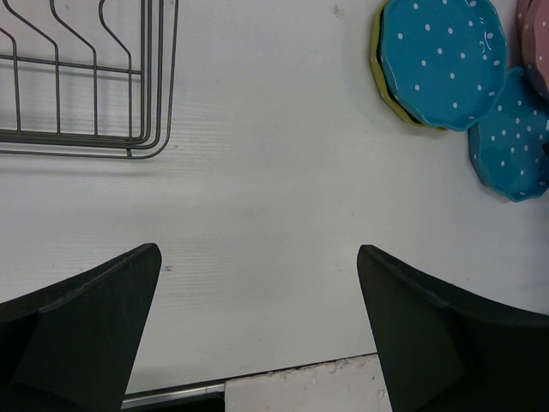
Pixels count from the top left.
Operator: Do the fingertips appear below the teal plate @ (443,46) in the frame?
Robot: yes
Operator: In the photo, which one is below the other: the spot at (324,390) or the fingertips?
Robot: the spot at (324,390)
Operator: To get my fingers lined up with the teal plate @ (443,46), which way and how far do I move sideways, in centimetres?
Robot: right by 22.0
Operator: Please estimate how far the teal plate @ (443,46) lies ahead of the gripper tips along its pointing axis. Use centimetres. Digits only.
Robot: 34.4
